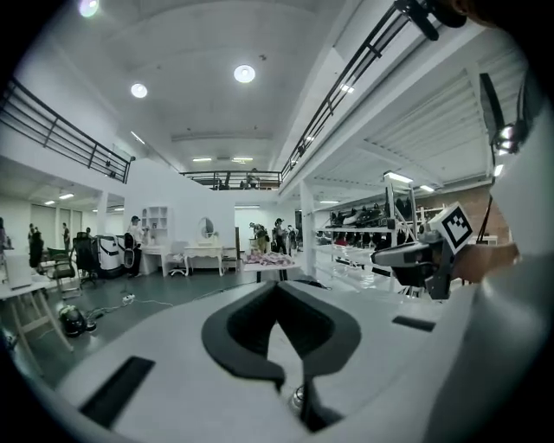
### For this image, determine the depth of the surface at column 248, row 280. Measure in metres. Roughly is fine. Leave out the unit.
2.93

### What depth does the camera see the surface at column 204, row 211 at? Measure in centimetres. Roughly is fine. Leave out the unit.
368

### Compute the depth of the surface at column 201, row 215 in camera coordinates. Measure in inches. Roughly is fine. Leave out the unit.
143

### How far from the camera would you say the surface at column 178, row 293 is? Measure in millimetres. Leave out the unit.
2021

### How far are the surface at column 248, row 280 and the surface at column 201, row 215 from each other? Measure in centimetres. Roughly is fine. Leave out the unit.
236

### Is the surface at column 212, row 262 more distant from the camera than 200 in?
No

